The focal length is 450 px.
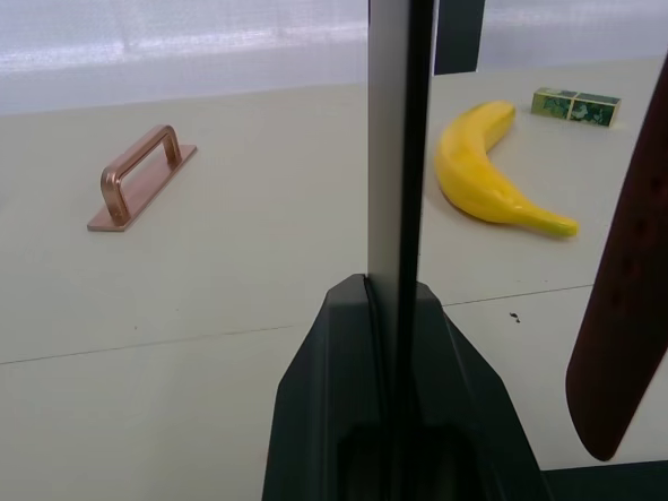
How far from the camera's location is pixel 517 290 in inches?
9.03

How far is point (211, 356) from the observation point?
0.21m

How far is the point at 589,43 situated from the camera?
26.71 inches

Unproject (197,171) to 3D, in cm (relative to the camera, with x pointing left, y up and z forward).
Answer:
(11.4, 6.6, 37.0)

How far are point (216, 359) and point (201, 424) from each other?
0.110 ft

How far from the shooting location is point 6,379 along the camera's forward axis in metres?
0.20

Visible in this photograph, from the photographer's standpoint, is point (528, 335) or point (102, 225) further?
point (102, 225)

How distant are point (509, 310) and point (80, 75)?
661 mm

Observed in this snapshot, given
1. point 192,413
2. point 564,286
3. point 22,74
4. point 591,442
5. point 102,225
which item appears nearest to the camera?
point 591,442

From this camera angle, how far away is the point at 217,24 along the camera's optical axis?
2.007 feet

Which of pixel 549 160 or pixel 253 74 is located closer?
pixel 549 160

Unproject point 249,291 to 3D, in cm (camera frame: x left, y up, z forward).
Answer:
(4.6, -2.2, 24.3)

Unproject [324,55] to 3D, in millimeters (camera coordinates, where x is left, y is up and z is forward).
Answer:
(14, 290, 657)

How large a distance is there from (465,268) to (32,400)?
21.8 centimetres

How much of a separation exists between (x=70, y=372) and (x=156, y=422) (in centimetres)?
5.6

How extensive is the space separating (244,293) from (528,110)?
13.94 inches

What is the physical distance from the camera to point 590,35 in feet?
2.20

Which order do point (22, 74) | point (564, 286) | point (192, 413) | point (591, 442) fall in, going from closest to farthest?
point (591, 442) < point (192, 413) < point (564, 286) < point (22, 74)

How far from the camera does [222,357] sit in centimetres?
20.6

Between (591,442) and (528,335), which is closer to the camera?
(591,442)

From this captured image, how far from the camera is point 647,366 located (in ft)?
0.20

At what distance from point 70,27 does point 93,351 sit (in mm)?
563

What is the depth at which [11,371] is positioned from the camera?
0.21 m
